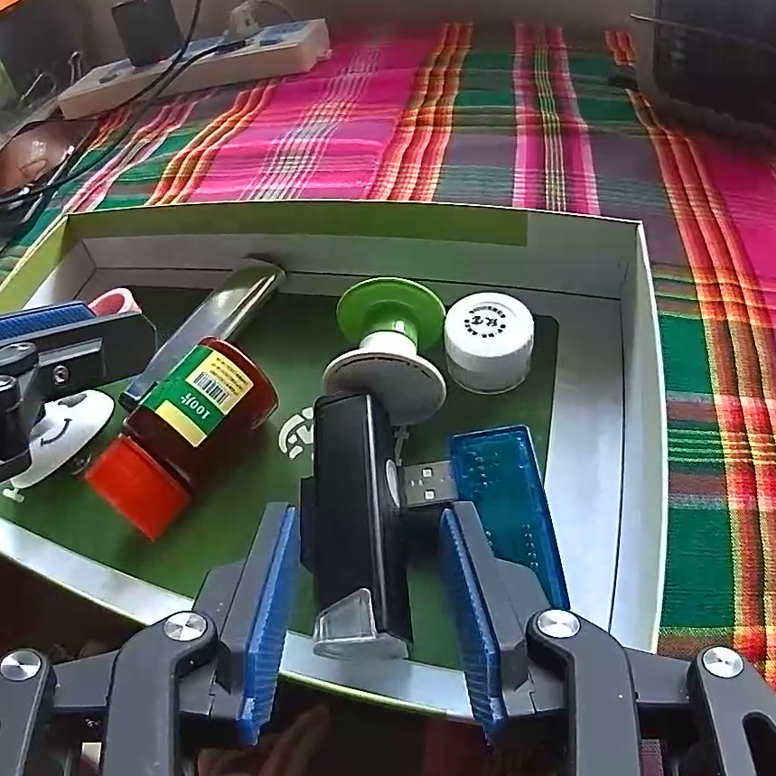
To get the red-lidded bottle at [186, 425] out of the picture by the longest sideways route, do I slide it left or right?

right

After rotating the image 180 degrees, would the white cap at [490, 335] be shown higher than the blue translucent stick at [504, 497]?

no

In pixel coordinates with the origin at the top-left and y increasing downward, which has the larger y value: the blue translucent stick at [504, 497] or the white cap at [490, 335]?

the blue translucent stick

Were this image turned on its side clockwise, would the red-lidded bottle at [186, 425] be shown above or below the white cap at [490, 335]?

above

